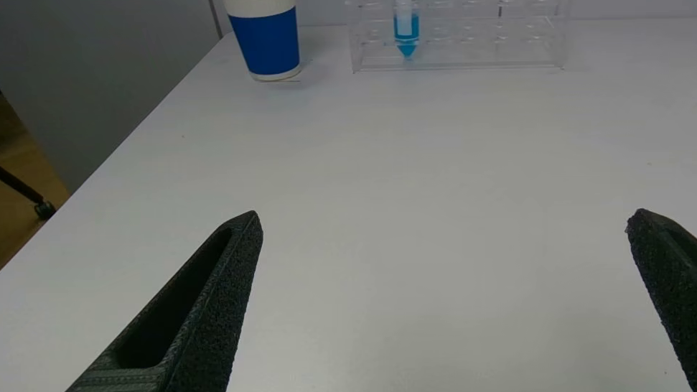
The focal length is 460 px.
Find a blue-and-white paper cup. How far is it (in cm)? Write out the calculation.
Position in the image: (255, 15)
Edges: (235, 32), (296, 27)
Size in the image = sqrt((296 - 235)^2 + (32 - 27)^2) = 61 px
Actual size: about 6.6 cm
Distance from the camera = focal length * actual size / size in the image = 460 * 6.6 / 61 = 49.8 cm
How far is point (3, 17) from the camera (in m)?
0.729
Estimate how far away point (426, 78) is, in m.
0.527
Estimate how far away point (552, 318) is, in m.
0.266
